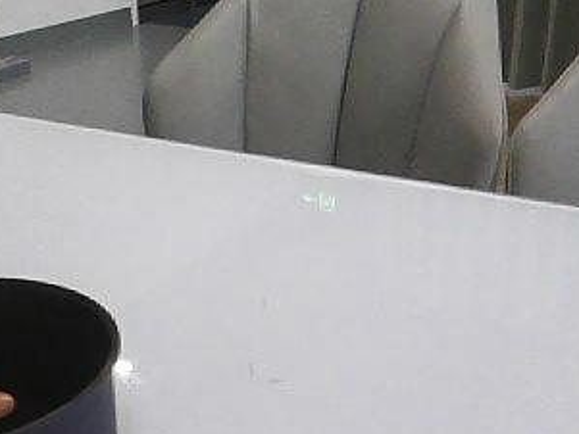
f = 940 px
For pixel (89, 392) and pixel (387, 312), whose distance to the camera is larger?
Answer:
pixel (387, 312)
For pixel (514, 166) and pixel (104, 431), whose distance to the camera is larger?
Answer:
pixel (514, 166)
For pixel (304, 283) and pixel (218, 406), whose distance to the camera is larger?
Answer:
pixel (304, 283)
Tell me the distance from the viewpoint to pixel (174, 335). [m]
Answer:
0.647 m
